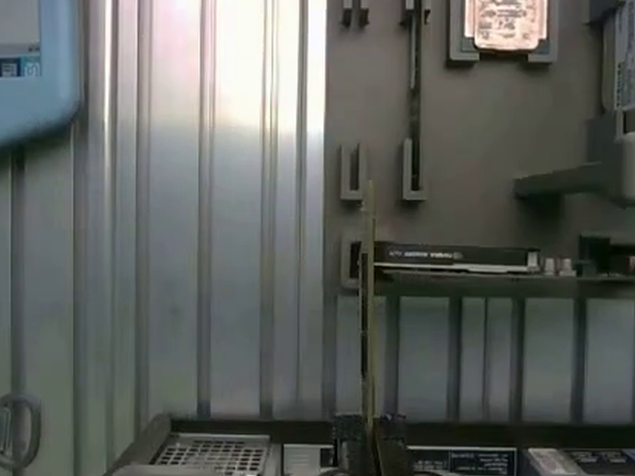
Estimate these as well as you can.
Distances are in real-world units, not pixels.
Q1. I want to know how far the spot at column 19, row 38 is from the spot at column 435, row 73.
A1. approx. 9.7 in

Q2. Depth of the spot at column 246, row 89 from the viewer?
A2. approx. 14.9 in

Q3. Give me the direct distance from the spot at column 185, row 365 to the spot at column 614, row 464.
A3. approx. 10.3 in

Q4. does the spot at column 185, row 365 sit further than 30 in away from the lens
Write 1 for yes and 0 for no.
A4. 0

Q5. Need depth of the spot at column 19, row 38 from the camera.
A5. approx. 13.6 in

Q6. For the log: distance between the spot at column 22, row 459 and the spot at column 106, row 458?
A6. approx. 2.1 in

